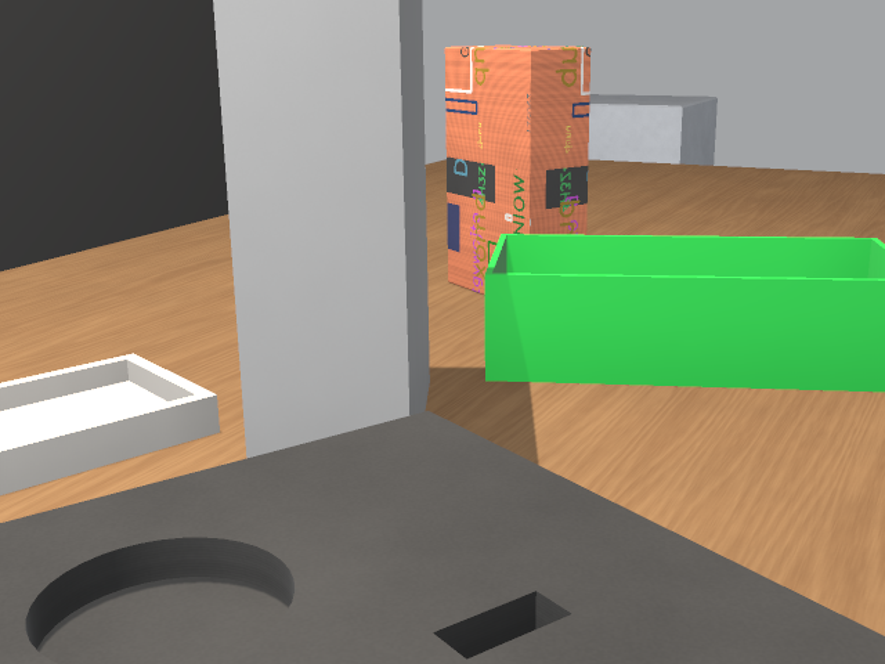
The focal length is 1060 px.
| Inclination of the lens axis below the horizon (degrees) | 16 |
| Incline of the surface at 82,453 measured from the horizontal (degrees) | 90 |
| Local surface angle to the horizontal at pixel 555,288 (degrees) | 90 |
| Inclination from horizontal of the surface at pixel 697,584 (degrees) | 0 |
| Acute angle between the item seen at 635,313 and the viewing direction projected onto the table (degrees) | 82 |
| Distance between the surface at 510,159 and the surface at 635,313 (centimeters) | 15 |
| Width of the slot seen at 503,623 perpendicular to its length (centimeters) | 1 |
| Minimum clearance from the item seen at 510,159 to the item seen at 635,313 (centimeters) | 3 |
